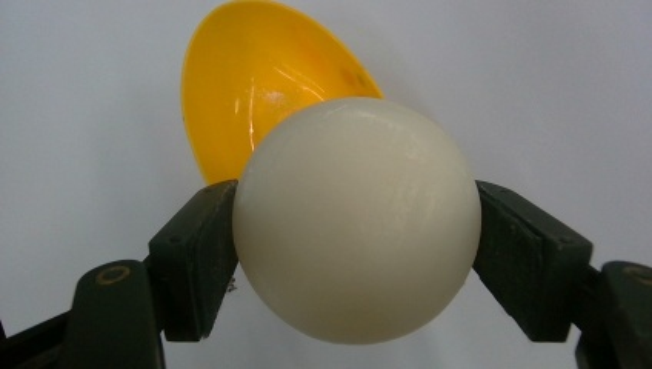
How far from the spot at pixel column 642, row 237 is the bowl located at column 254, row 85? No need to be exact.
20 centimeters
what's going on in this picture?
a dark gripper is holding a smooth white ball above a pale surface, with a shiny yellow-orange bowl-like piece partly hidden behind it.
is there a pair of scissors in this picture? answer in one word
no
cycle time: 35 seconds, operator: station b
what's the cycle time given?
35 seconds
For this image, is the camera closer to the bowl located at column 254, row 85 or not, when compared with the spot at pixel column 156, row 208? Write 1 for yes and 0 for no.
1
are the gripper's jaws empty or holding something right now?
holding something
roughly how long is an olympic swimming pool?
50 metres
